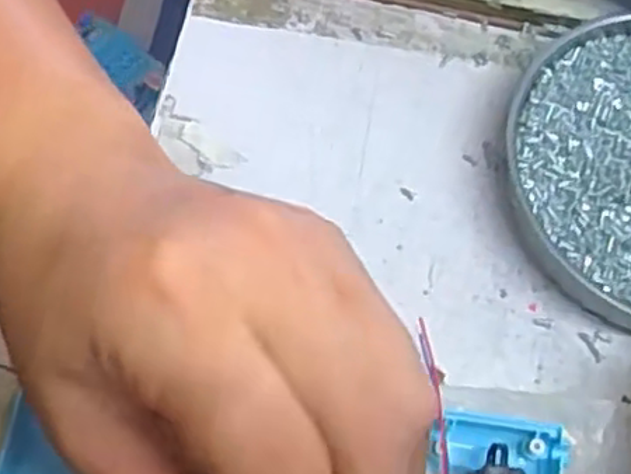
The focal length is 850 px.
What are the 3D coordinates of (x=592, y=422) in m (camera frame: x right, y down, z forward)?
(0.089, 0.060, 0.265)

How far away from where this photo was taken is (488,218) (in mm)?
333

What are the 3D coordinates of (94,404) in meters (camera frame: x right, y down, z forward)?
(-0.048, 0.036, 0.186)

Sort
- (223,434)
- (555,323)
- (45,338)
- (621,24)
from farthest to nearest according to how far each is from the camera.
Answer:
(621,24) → (555,323) → (45,338) → (223,434)

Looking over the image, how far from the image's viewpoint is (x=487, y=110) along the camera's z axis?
13.91 inches

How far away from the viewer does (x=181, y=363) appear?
0.519 feet

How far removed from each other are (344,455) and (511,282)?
171mm

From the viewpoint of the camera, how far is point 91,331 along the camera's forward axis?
171mm

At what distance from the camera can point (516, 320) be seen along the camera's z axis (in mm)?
315

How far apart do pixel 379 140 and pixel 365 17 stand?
0.061 meters

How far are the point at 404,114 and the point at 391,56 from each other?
29 millimetres

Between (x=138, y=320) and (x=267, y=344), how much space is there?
0.082ft

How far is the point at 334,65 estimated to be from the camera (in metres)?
0.361

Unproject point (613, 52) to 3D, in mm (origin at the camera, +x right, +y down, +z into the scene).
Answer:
(123, -76, 344)

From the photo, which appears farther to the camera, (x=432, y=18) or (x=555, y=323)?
(x=432, y=18)

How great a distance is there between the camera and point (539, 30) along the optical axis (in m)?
0.371

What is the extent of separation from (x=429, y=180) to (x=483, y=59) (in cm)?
6.5

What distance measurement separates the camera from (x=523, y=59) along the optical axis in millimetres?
365

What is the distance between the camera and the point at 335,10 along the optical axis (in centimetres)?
36.9

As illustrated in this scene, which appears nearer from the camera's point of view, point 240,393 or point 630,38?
point 240,393

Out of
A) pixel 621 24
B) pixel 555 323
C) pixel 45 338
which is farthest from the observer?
pixel 621 24

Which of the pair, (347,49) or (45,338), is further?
(347,49)

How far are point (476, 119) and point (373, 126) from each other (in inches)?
1.70
